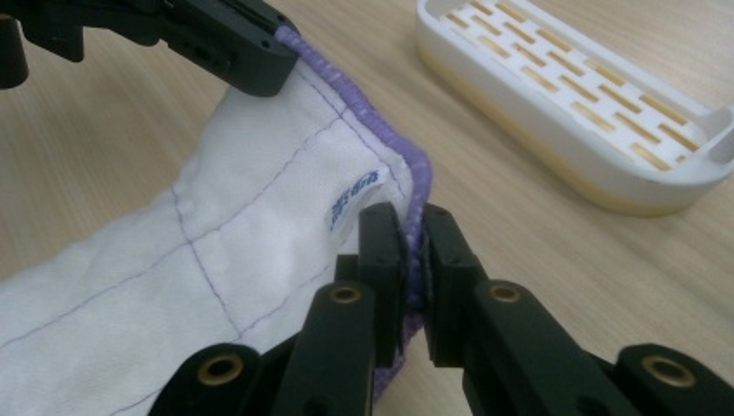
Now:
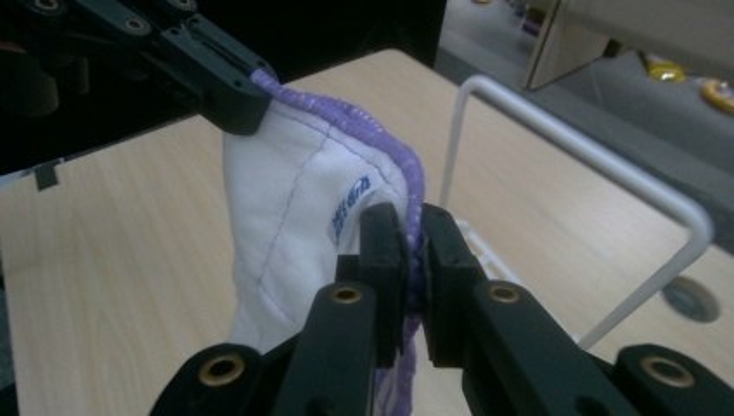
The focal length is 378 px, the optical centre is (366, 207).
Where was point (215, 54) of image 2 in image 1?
moved
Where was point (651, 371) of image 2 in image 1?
on the gripper
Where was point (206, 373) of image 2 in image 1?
on the gripper
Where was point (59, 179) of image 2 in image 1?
out of view
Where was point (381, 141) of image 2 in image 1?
moved
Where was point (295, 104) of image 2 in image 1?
moved
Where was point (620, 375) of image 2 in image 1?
on the gripper
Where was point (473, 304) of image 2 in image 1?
on the gripper
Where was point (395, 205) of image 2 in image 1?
moved
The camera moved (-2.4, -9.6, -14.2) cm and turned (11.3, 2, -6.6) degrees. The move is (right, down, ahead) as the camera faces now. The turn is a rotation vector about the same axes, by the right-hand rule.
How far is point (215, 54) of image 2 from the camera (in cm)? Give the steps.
Same point in image 1: it moved, so can't triangulate
Estimated depth: about 12.7 cm
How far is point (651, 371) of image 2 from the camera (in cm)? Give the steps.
Same point in image 1: it moves with the camera, so can't triangulate
Estimated depth: about 5.2 cm
